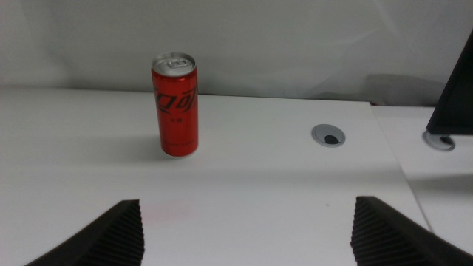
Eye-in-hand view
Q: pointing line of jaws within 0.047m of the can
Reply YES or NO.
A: NO
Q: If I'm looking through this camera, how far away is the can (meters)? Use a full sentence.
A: The distance from the camera to the can is 0.43m.
